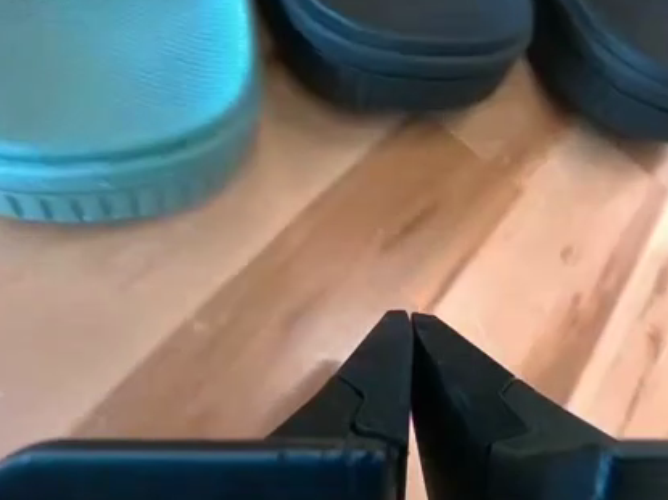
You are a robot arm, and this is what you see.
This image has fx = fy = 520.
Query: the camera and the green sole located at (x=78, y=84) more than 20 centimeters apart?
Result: no
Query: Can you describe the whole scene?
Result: A wrist camera looks at a wood-grain surface made of light and medium brown planks. Rounded objects that look like shoe ends or cases, partly cut off, line the top of the view, and dark gripper fingers reach in from the bottom. The picture is somewhat blurry.
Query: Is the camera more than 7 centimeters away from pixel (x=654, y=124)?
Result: yes
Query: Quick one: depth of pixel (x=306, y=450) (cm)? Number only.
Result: 3.5
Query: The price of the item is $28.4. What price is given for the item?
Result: The price given is $28.4.
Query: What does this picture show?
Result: It shows a black gripper above a wooden surface, with one teal and two dark rounded objects near the top edge.
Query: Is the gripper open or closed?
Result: The gripper looks closed, with its fingertips together.
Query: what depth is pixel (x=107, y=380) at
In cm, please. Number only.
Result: 10.8
